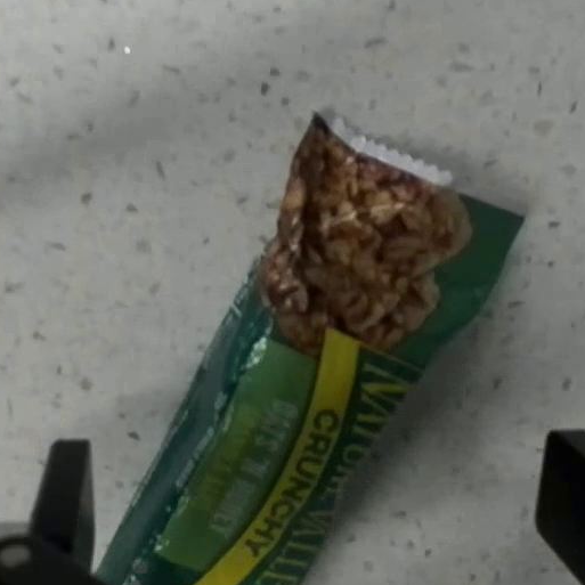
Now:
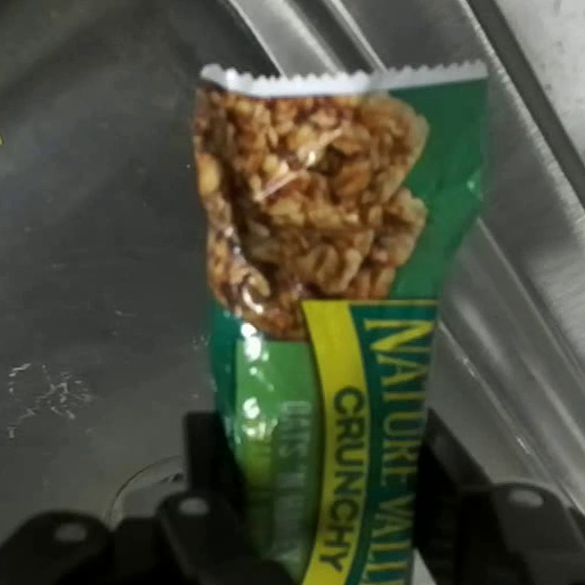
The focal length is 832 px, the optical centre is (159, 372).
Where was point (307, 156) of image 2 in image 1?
moved
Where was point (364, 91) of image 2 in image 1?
moved
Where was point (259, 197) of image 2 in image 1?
moved
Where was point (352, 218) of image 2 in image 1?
moved
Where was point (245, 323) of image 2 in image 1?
moved
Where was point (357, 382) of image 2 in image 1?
moved
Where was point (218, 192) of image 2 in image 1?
moved
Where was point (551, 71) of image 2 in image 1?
out of view
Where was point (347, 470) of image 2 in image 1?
moved
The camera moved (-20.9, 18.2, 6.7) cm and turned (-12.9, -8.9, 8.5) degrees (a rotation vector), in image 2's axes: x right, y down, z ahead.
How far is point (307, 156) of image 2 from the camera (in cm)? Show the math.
Match in image 1: it moved, so can't triangulate
Depth by eye ≈ 12.7 cm
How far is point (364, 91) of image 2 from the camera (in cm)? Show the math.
Match in image 1: it moved, so can't triangulate
Depth by eye ≈ 12.5 cm
